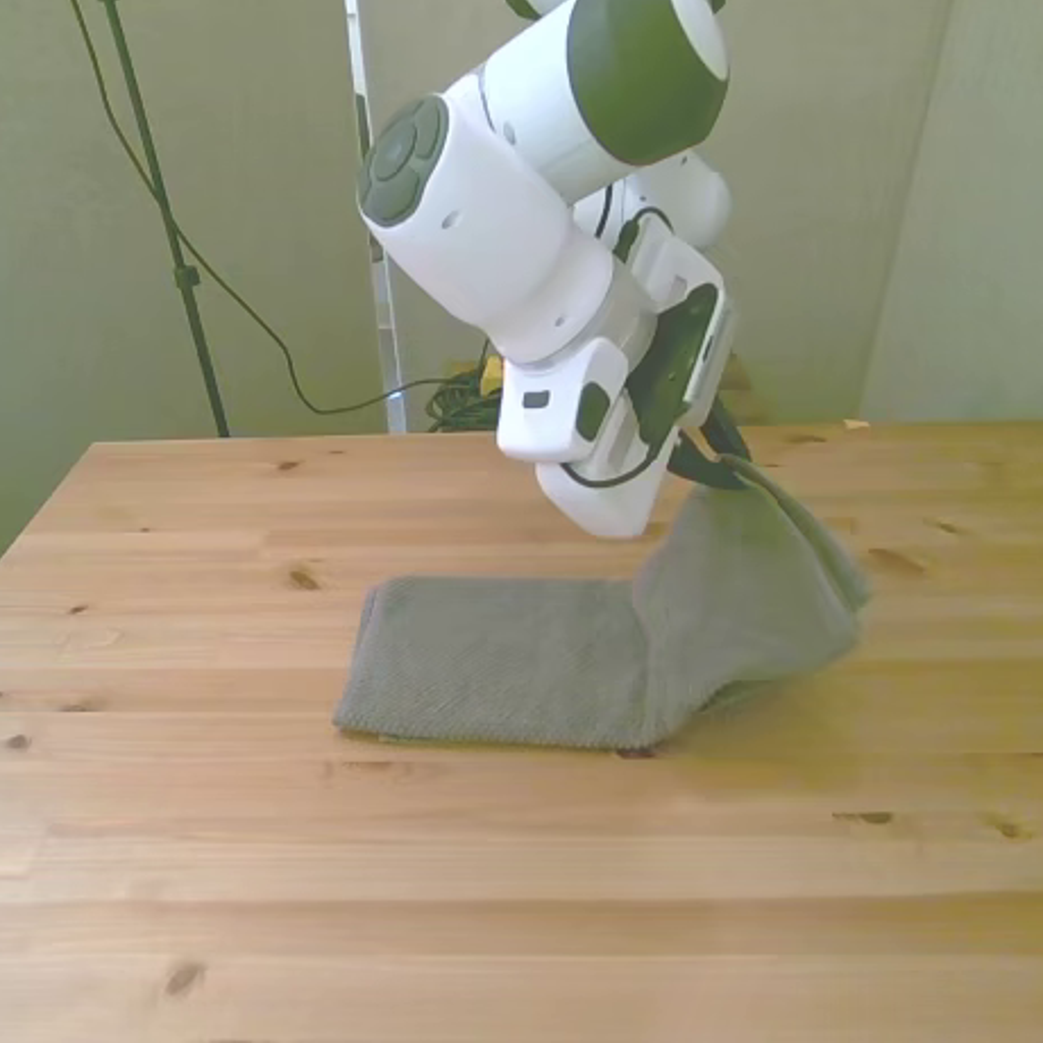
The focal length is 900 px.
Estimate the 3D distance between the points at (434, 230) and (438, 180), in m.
0.024
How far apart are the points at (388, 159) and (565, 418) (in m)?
0.166
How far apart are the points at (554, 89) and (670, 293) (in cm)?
16.0
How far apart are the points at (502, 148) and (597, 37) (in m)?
0.069
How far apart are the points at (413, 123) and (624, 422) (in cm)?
21.4
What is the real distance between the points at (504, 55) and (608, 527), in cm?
27.6
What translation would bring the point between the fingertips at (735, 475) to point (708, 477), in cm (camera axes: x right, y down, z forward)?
-2.5, 0.2, -1.9
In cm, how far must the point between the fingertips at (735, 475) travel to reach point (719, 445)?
3.7
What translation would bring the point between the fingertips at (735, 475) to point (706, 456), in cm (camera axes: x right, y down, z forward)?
-3.2, -1.1, -4.3
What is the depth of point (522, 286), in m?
0.471
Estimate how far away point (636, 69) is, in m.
0.439
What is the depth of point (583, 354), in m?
0.504
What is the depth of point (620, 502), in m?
0.551
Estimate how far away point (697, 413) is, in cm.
60.9
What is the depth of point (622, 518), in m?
0.550
